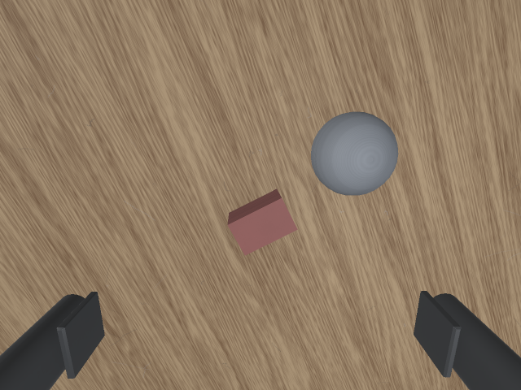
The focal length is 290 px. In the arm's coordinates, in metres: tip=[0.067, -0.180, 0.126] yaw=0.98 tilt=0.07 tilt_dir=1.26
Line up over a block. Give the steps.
Block: pixel (260, 222)
Where the gripper would land: (246, 194)
Offset right in the picture ~ 0.009 m
Offset up in the picture ~ -0.013 m
Picture right, in the arm's axes = (cos(yaw), sin(yaw)) = (cos(0.98), sin(0.98)) = (0.557, 0.830)
Picture up, in the arm's axes = (-sin(yaw), cos(yaw)) = (-0.830, 0.557)
Move = offset right * picture right + offset up * picture up = 0.009 * (0.557, 0.830) + (-0.013) * (-0.830, 0.557) = (0.016, 0.000) m
New position = tip + move = (0.067, -0.180) + (0.016, 0.000) = (0.083, -0.180) m
Distance to move = sqrt(0.016**2 + 0.000**2) = 0.016 m
Lined up to begin with (within 0.02 m)? 0.016 < 0.02, so yes
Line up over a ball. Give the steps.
Ball: pixel (354, 153)
Where the gripper would land: (246, 194)
Offset right in the picture ~ 0.063 m
Offset up in the picture ~ 0.037 m
Picture right, in the arm's axes = (cos(yaw), sin(yaw)) = (cos(0.98), sin(0.98)) = (0.557, 0.830)
Picture up, in the arm's axes = (-sin(yaw), cos(yaw)) = (-0.830, 0.557)
Move = offset right * picture right + offset up * picture up = 0.063 * (0.557, 0.830) + 0.037 * (-0.830, 0.557) = (0.004, 0.073) m
New position = tip + move = (0.067, -0.180) + (0.004, 0.073) = (0.071, -0.107) m
Distance to move = sqrt(0.004**2 + 0.073**2) = 0.073 m
Lined up to begin with (within 0.02 m)? 0.073 >= 0.02, so no
